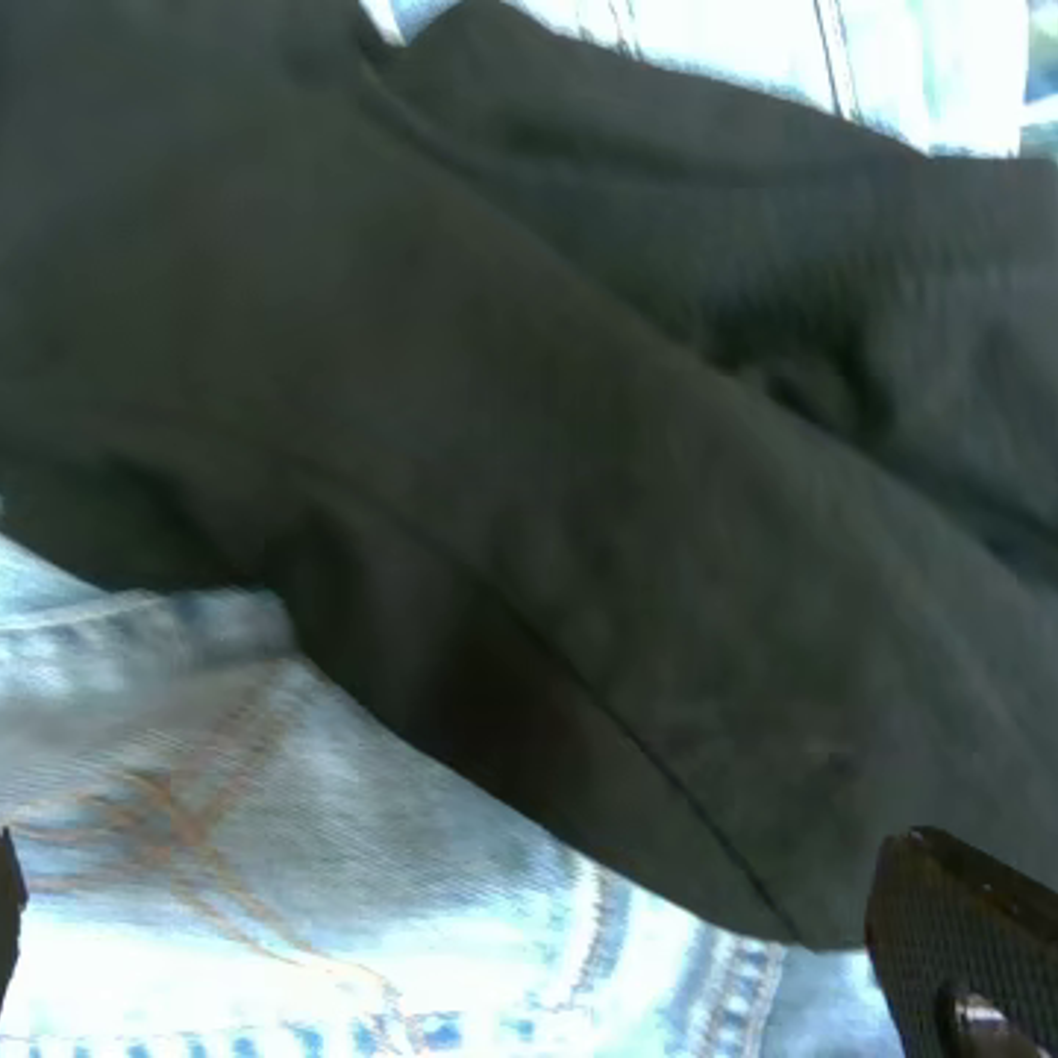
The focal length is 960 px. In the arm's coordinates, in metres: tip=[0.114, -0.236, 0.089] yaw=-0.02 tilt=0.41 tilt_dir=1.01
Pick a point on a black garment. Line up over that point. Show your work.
Black garment: pixel (474, 336)
Spot straight below the gripper: (368, 727)
Gap right in the image ≈ 0.015 m
Gap up in the image ≈ 0.059 m
Image right, in the arm's axes = (cos(yaw), sin(yaw)) = (cos(-0.02), sin(-0.02)) = (1.000, -0.020)
Image up, in the arm's axes = (-sin(yaw), cos(yaw)) = (0.020, 1.000)
Move = gap right · image right + gap up · image up = 0.015 · (1.000, -0.020) + 0.059 · (0.020, 1.000) = (0.016, 0.059) m
New position = tip + move = (0.114, -0.236) + (0.016, 0.059) = (0.130, -0.177) m
Distance to move = √(0.016² + 0.059²) = 0.061 m
Lined up before the move (within 0.02 m)? 0.061 ≥ 0.02, so no
